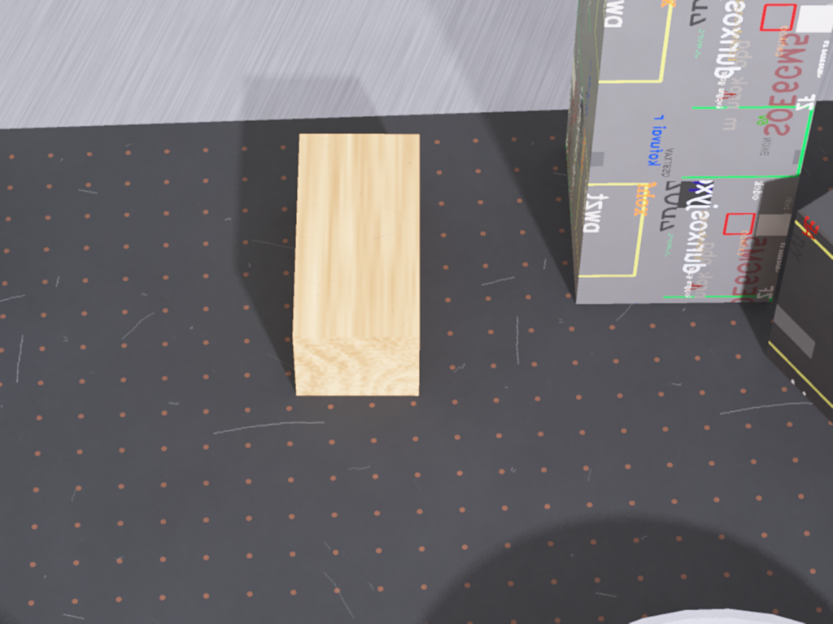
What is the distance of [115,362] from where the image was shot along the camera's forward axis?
2.877 feet

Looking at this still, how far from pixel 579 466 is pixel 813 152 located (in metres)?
0.165

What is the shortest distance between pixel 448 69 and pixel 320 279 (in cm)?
13.8

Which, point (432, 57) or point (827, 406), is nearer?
point (827, 406)

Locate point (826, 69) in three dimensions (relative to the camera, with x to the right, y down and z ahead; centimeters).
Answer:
(15.7, -9.3, 95.5)

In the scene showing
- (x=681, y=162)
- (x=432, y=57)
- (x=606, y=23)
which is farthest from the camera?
(x=432, y=57)

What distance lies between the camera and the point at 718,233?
0.857 metres

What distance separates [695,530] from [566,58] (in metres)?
0.211

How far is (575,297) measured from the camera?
894 millimetres

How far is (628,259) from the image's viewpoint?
869 mm

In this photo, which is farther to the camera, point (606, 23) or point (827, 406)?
point (827, 406)

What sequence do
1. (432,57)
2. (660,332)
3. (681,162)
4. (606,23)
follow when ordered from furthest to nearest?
(432,57)
(660,332)
(681,162)
(606,23)

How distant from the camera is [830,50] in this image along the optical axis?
96.0cm

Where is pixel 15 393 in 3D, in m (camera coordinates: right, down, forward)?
(-0.140, 0.029, 0.869)

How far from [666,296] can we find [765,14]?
15.2cm

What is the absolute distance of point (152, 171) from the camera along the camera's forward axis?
92.5 centimetres

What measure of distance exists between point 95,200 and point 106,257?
26 mm

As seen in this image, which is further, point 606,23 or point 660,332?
point 660,332

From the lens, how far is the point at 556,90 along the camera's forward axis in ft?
3.112

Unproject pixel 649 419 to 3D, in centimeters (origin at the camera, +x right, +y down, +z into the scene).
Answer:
(8.1, 3.7, 86.5)

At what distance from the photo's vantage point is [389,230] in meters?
0.864

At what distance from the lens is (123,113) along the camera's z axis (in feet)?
3.087

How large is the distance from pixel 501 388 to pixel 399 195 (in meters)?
0.077
